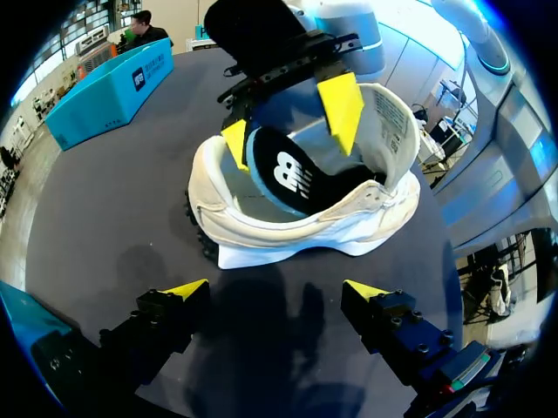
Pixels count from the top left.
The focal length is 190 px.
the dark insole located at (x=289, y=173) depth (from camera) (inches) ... 4.8
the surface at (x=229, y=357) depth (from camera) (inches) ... 5.5
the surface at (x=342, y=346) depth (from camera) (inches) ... 6.1
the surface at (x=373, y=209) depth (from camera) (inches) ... 5.1
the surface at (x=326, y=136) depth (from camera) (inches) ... 5.9
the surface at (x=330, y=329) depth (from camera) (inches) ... 6.5
